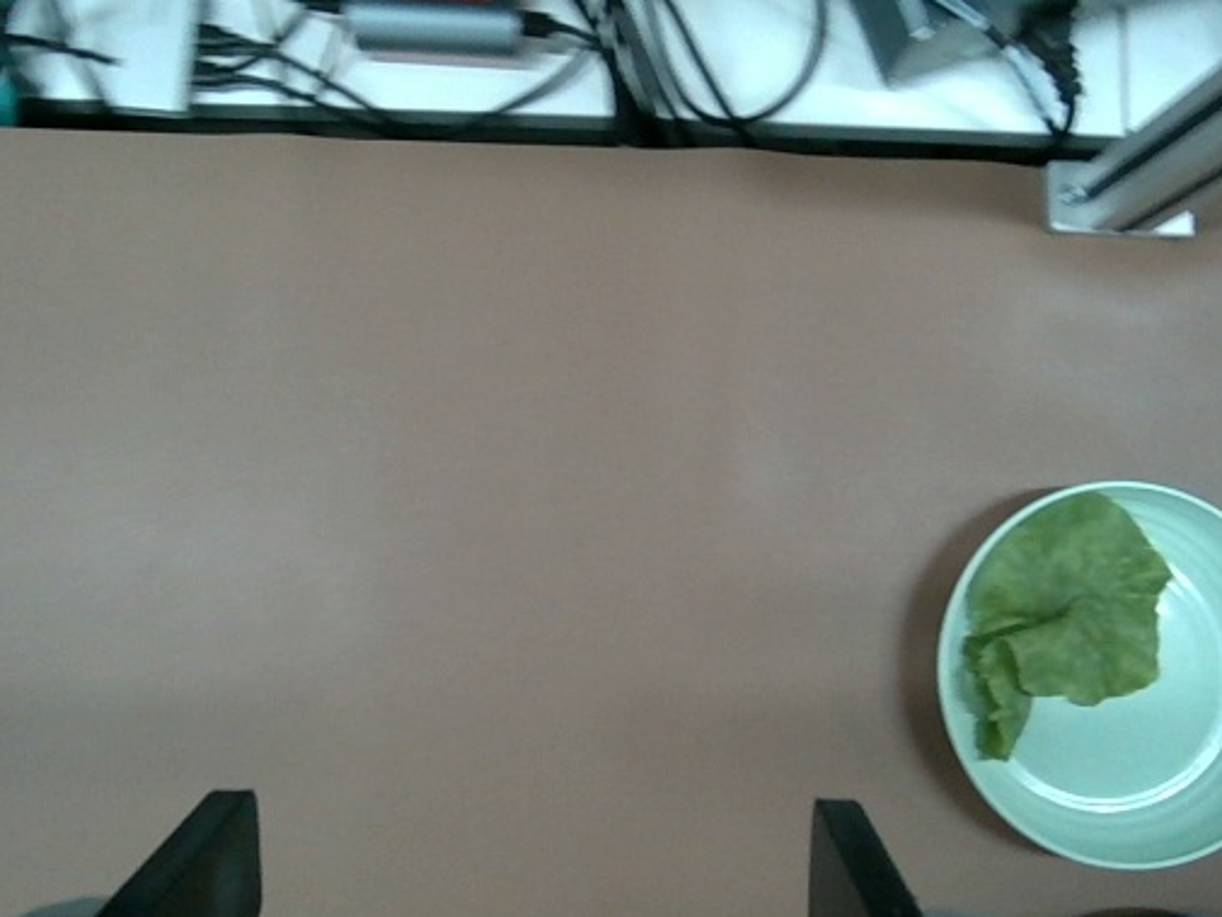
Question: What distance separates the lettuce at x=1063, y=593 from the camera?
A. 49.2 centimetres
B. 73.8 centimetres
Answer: A

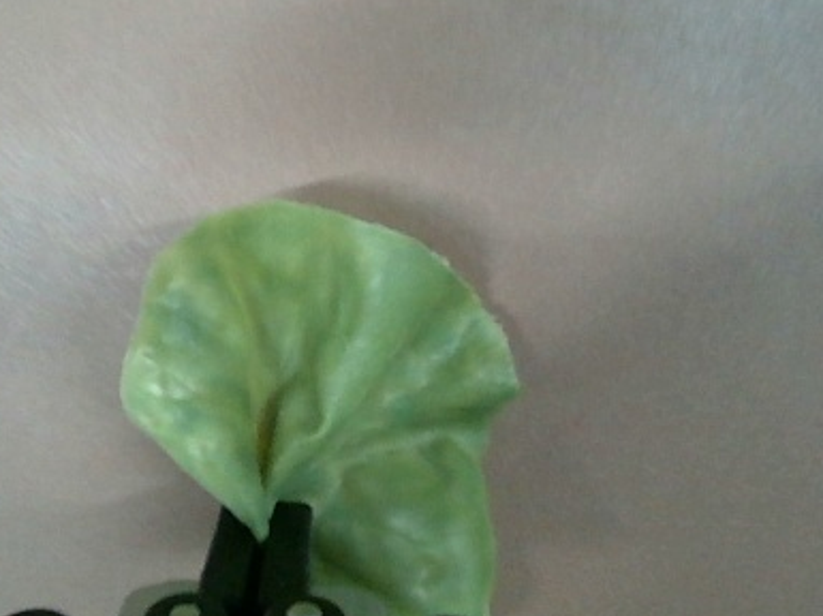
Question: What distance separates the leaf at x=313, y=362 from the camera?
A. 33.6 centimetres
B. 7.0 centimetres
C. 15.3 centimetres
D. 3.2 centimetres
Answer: C

